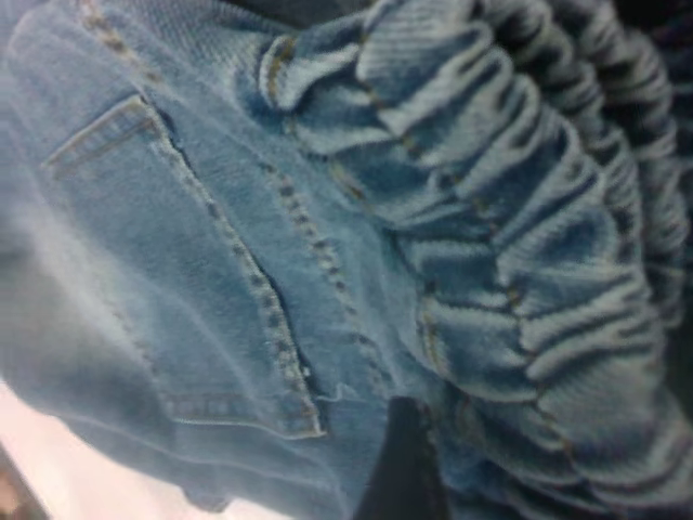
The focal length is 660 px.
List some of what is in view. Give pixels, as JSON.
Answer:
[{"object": "ruched waistband", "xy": [520, 217]}]

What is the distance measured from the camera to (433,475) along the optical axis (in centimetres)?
9.3

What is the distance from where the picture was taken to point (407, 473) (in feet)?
0.311
